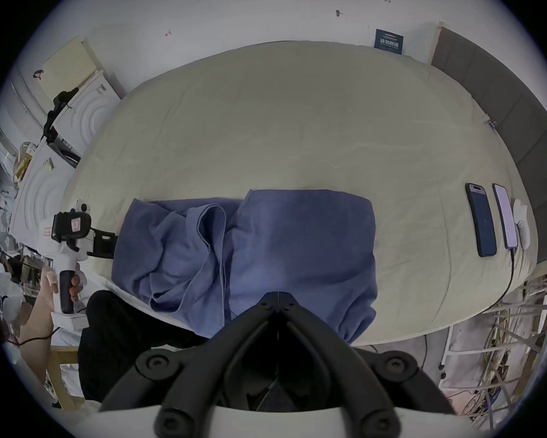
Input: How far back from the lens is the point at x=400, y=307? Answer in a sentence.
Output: Measured from the camera, the point at x=400, y=307 is 16.6 centimeters away.
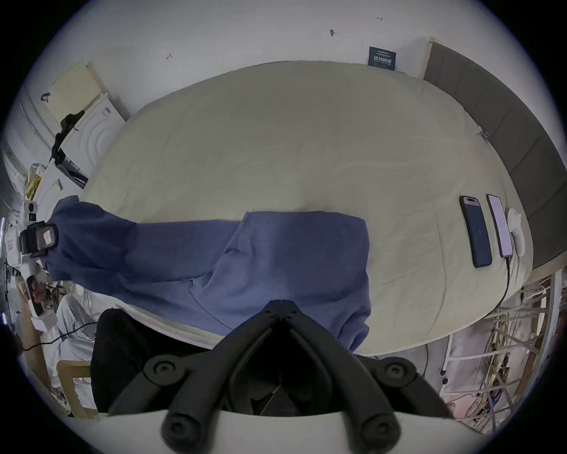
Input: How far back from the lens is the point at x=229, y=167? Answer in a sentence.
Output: Measured from the camera, the point at x=229, y=167 is 29.8 centimeters away.
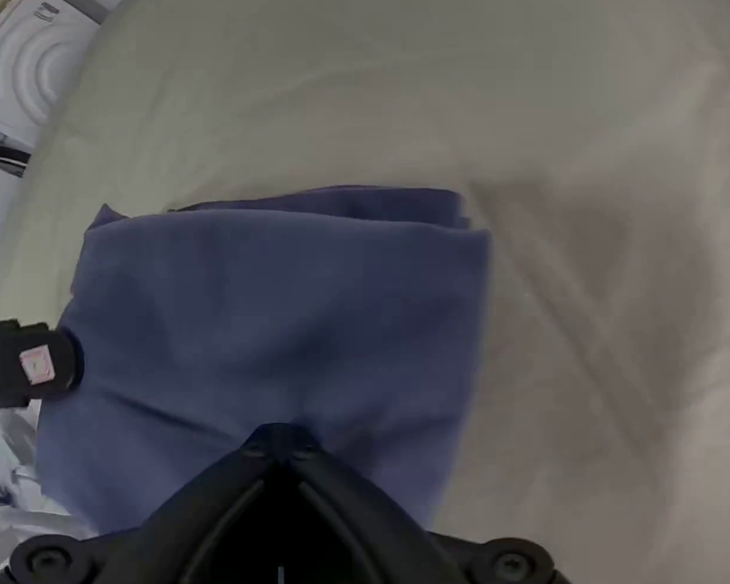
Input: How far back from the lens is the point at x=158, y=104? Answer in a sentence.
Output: Measured from the camera, the point at x=158, y=104 is 24.5 centimeters away.
